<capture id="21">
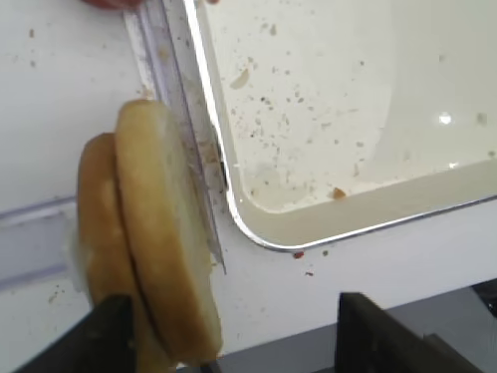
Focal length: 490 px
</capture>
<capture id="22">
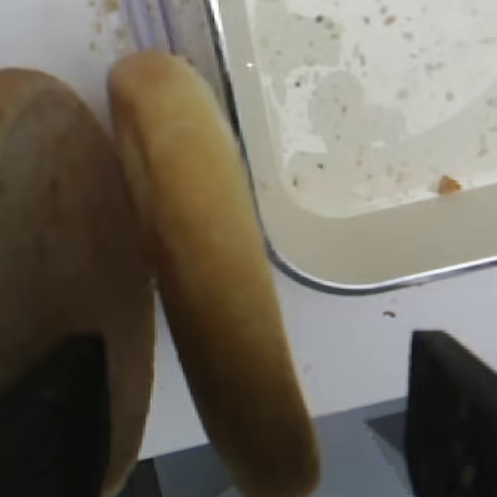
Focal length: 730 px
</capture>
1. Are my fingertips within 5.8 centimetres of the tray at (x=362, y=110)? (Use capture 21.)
Nope
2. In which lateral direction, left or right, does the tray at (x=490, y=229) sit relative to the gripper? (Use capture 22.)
Right
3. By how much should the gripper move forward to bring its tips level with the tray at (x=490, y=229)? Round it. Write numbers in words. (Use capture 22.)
Seven centimetres
